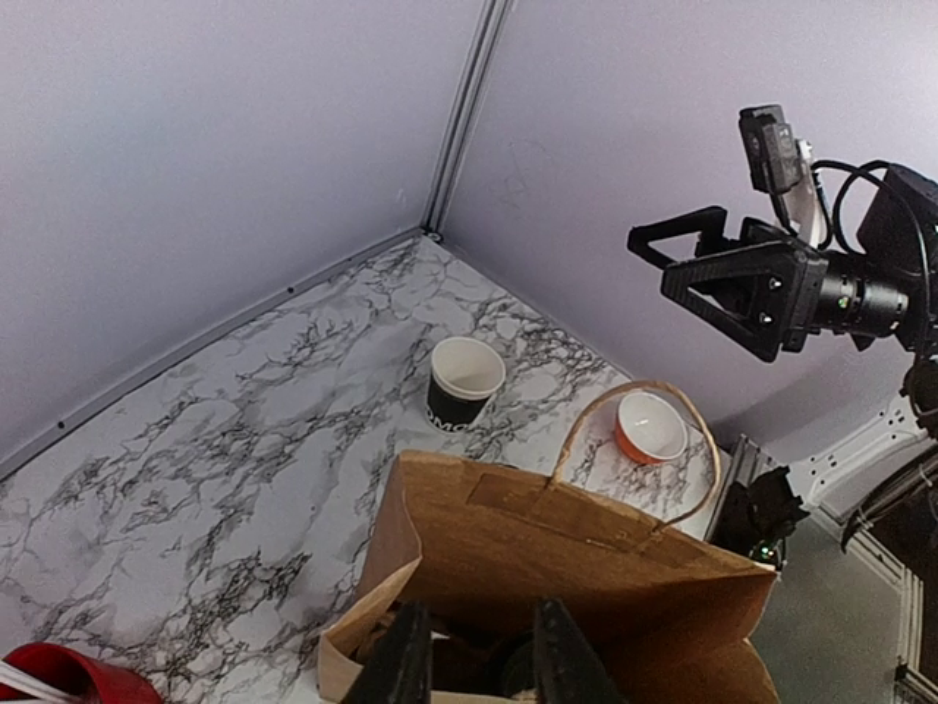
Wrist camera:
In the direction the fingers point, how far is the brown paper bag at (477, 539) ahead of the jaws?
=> The remaining forward travel before the fingers are even with the brown paper bag at (477, 539) is 18.5 cm.
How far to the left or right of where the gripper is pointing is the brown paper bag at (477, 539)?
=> The arm's lateral step to align the jaws with the brown paper bag at (477, 539) is 0.2 cm left.
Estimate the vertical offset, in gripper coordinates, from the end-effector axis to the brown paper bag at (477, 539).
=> For the arm to point straight at the brown paper bag at (477, 539), its up/down shift in the end effector's frame is 16.1 cm down.
